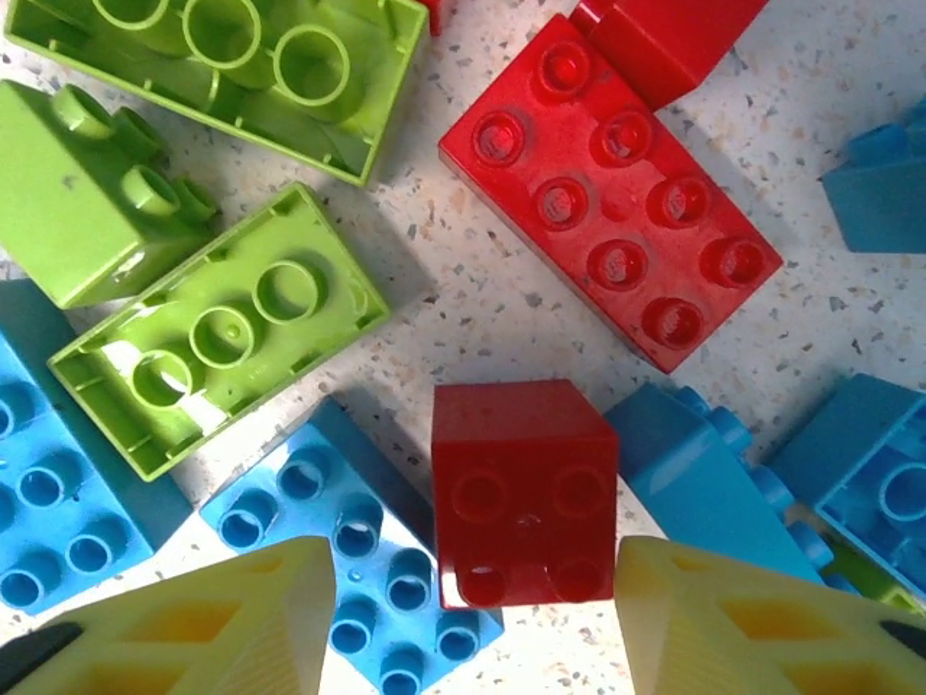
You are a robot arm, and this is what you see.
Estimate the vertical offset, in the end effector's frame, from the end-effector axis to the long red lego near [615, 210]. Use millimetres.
49 millimetres up
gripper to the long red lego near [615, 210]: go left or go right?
Right
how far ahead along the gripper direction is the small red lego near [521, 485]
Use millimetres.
7 millimetres
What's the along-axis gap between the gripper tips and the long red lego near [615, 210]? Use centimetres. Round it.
4 centimetres
